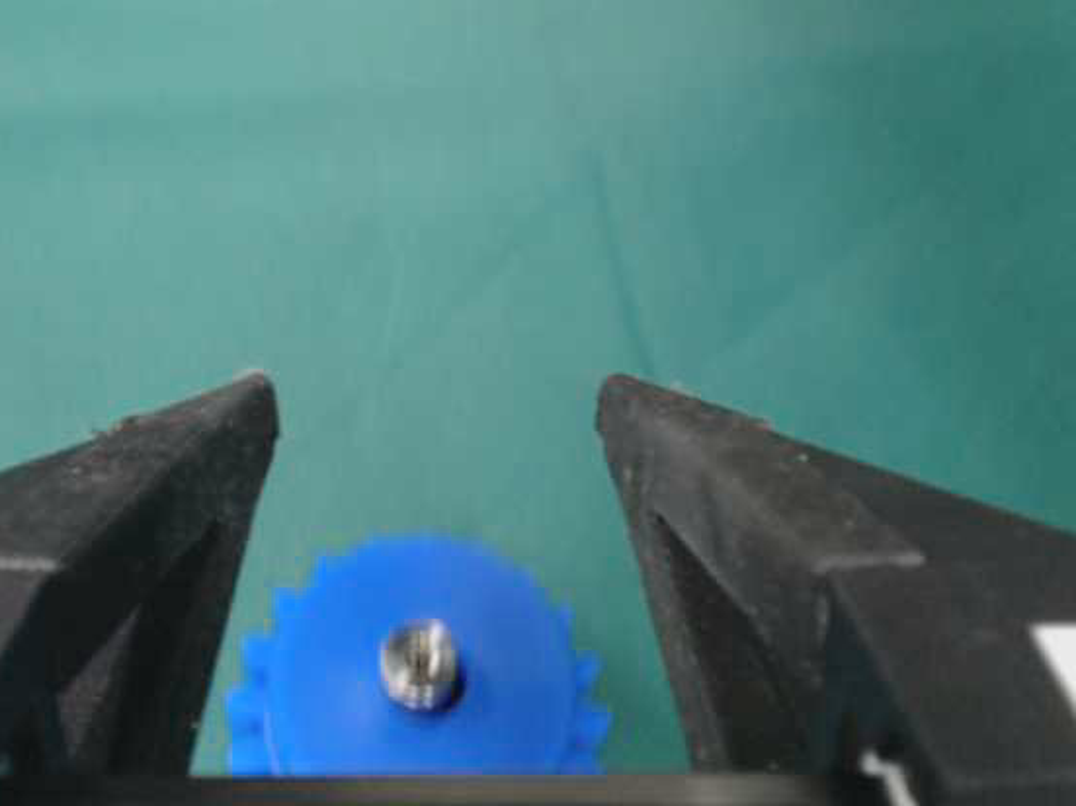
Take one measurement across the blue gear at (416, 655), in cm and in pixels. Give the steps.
True size ≈ 5.6 cm
Edge pixels: (244, 657), (574, 654)
Size in the image = √((574 − 244)² + (657 − 654)²) = 330 px
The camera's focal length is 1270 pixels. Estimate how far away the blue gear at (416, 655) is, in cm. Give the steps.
Depth = focal length × true size ÷ size in the image = 1270 × 5.6 ÷ 330 = 21.6 cm
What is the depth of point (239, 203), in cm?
31.3
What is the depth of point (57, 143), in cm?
31.9
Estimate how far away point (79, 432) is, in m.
0.27
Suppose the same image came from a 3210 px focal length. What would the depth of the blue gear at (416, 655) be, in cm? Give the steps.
Depth = focal length × true size ÷ size in the image = 3210 × 5.6 ÷ 330 = 54.5 cm
